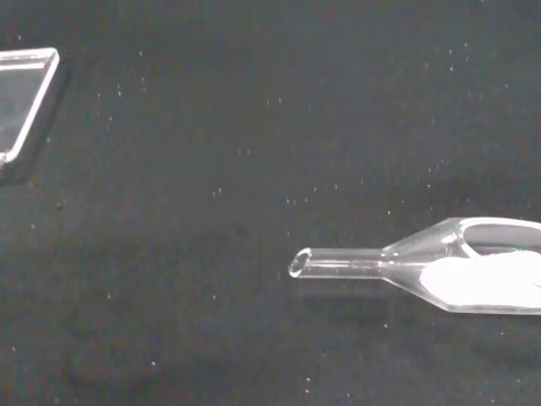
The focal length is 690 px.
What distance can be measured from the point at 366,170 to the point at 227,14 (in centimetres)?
16.6

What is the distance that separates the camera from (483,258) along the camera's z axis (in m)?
0.250

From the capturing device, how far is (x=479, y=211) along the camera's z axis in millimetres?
292

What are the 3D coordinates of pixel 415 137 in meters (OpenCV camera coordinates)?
(0.069, -0.031, 0.330)

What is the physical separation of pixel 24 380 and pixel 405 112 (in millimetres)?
210

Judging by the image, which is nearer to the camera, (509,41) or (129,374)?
(129,374)

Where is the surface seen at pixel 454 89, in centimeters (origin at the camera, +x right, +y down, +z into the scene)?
(9.4, -5.8, 35.3)

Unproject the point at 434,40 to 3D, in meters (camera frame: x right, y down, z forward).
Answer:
(0.091, -0.090, 0.386)

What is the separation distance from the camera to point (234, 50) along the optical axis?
0.402 meters

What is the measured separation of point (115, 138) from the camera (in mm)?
356

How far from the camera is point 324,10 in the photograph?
421mm

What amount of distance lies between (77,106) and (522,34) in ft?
0.800

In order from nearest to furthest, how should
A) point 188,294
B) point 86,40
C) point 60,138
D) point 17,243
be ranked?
point 188,294
point 17,243
point 60,138
point 86,40

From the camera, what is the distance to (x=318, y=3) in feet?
1.401

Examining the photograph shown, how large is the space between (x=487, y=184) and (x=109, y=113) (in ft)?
0.643

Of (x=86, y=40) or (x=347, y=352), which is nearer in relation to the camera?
(x=347, y=352)

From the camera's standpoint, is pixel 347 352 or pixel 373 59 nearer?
pixel 347 352

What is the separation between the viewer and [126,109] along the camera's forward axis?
1.224ft

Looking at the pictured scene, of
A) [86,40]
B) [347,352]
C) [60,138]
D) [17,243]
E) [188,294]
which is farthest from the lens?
[86,40]

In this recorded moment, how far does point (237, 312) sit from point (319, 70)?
16.3cm

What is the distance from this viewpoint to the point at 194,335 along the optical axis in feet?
0.868

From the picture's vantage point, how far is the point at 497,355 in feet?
0.795

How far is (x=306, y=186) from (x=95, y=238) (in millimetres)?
96
